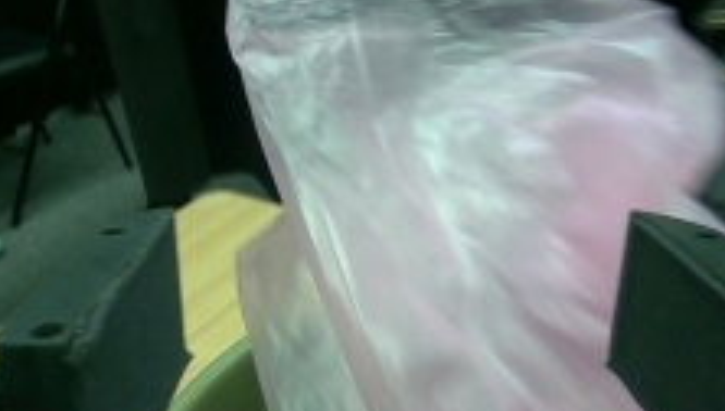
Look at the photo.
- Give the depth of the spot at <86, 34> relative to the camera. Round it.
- 208 cm
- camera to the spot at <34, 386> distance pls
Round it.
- 7 cm
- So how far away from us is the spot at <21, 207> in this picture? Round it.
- 199 cm
